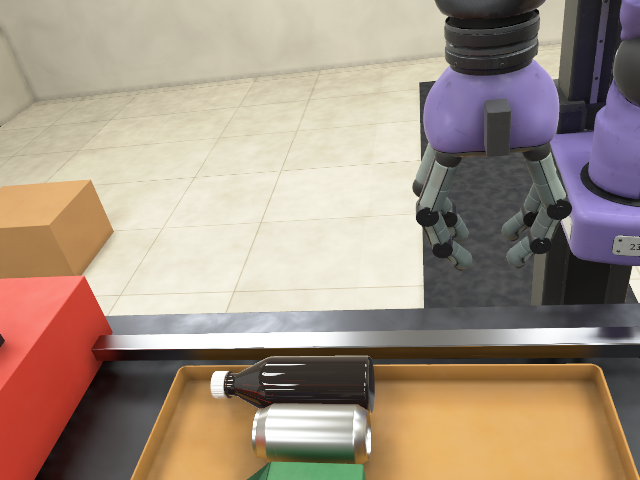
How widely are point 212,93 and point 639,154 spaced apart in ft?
12.735

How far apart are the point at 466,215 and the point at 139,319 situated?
1853 millimetres

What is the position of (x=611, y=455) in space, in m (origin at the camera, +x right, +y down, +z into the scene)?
(0.292, 0.216, 0.565)

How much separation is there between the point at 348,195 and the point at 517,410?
7.060 ft

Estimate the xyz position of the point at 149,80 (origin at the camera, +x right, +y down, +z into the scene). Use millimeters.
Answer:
(-1387, -1298, 4581)

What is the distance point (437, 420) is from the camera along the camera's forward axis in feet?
2.064

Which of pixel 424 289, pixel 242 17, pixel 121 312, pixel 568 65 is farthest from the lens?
pixel 242 17

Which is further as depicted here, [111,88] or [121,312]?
[111,88]

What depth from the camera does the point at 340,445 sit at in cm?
56.5

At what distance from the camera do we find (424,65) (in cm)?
406.2

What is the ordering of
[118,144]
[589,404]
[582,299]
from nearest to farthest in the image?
[589,404] < [582,299] < [118,144]

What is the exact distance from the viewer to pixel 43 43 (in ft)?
14.817

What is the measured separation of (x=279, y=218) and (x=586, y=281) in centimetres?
168.6

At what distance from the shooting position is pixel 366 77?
404.6cm

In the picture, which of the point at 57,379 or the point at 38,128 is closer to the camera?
the point at 57,379

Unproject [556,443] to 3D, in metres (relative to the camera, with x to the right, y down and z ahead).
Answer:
(0.245, 0.211, 0.584)

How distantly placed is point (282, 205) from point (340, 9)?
2.010 metres

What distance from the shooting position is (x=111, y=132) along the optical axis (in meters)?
3.941

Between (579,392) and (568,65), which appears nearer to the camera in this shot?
(579,392)

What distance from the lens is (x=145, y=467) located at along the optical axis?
2.038 feet

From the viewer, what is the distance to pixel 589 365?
0.623 m

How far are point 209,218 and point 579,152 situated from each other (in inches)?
82.06

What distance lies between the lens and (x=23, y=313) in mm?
699
